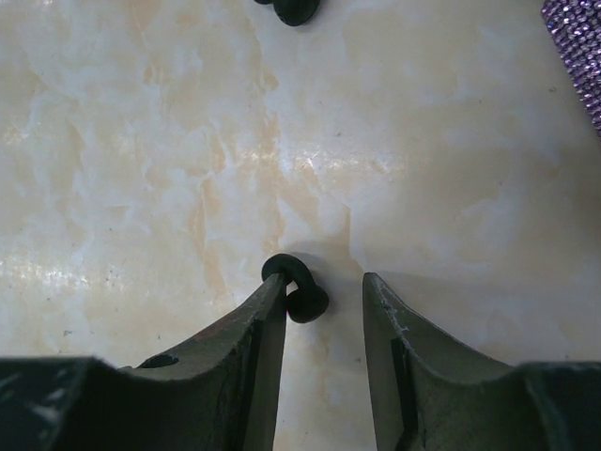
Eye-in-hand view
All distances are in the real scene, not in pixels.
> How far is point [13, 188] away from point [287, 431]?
Approximately 17 cm
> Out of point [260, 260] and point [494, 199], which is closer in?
Point [494, 199]
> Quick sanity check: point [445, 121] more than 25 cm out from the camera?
Nope
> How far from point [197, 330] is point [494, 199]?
Approximately 13 cm
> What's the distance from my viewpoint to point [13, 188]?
Approximately 20 cm
